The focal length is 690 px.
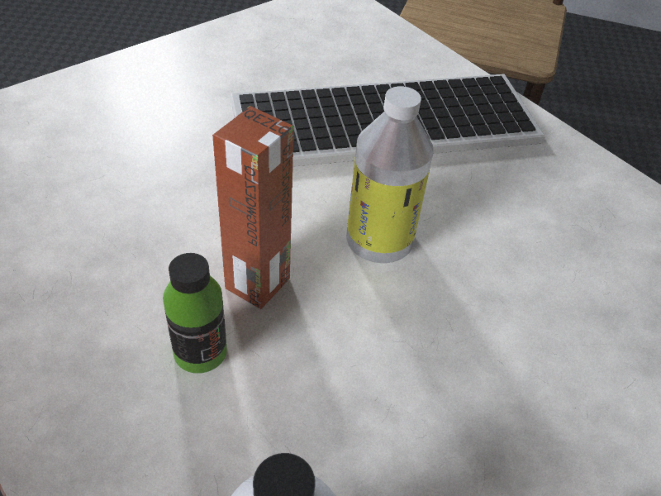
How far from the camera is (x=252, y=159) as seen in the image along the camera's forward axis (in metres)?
0.509

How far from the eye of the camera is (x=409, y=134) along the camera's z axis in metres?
0.591

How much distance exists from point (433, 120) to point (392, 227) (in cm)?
22.6

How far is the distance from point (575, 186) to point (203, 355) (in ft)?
1.522

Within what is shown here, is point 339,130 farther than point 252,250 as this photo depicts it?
Yes

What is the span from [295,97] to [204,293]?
377 millimetres

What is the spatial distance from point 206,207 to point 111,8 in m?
2.298

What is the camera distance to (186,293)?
52.4 cm

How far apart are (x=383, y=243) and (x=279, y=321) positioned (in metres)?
0.125

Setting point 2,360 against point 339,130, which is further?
point 339,130

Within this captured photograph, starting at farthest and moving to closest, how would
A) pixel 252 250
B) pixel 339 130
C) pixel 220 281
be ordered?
pixel 339 130
pixel 220 281
pixel 252 250

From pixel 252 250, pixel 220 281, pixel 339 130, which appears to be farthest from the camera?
pixel 339 130

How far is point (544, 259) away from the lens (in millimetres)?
703

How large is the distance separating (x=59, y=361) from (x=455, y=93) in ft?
1.821

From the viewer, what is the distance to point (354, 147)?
30.83 inches

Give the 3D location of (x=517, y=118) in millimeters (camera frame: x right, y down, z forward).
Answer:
(225, -156, 834)

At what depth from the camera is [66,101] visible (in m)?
0.831

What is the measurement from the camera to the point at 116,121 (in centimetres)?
81.0

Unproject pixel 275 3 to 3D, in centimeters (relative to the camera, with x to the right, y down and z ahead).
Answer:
(-8.1, -35.9, 101.7)

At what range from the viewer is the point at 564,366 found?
2.024ft

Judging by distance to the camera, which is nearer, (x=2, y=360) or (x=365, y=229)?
(x=2, y=360)

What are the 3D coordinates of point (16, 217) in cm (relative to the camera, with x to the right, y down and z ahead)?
(-31.7, -3.1, 69.9)

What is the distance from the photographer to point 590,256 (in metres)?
0.710
